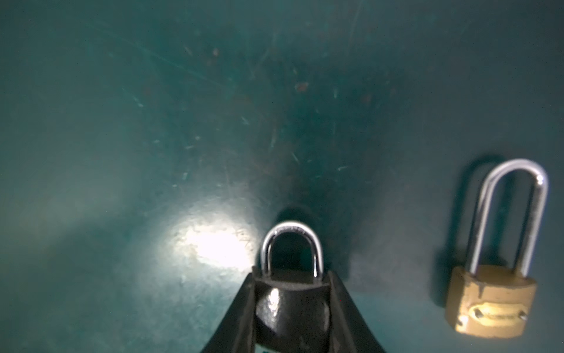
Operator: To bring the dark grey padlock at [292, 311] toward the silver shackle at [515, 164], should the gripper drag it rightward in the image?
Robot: Yes.
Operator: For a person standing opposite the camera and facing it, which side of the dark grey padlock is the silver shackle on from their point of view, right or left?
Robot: Left.
